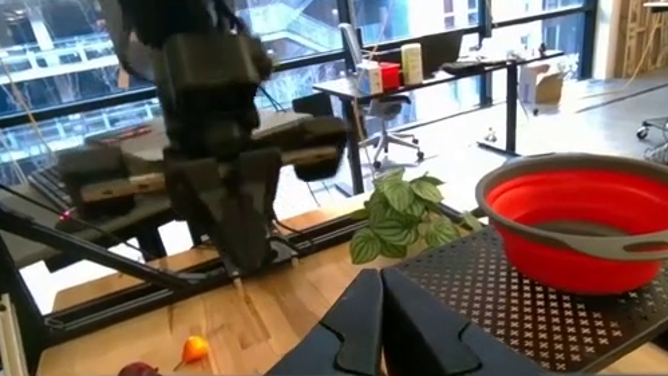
Seen from the camera, the surface at (98, 307) lies at a depth of 74 cm.
Seen from the camera, the surface at (498, 248) lies at a depth of 49 cm.
Seen from the camera, the surface at (453, 113) lies at a depth of 442 cm.
Seen from the camera, the surface at (18, 24) lies at a depth of 320 cm.
Seen from the camera, the surface at (166, 183) lies at a depth of 27 cm.
Seen from the camera, the surface at (499, 146) lies at a depth of 378 cm.
The 3D distance between the surface at (18, 24) and the surface at (499, 146) comes to 386 cm.
Looking through the camera, the surface at (419, 345) is about 7 cm away.
